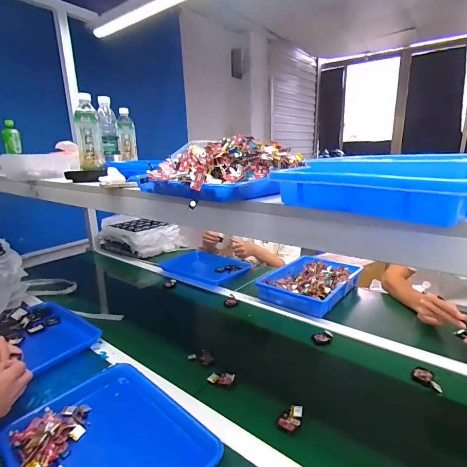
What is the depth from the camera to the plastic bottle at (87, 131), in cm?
83.8
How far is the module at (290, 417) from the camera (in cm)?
58.0
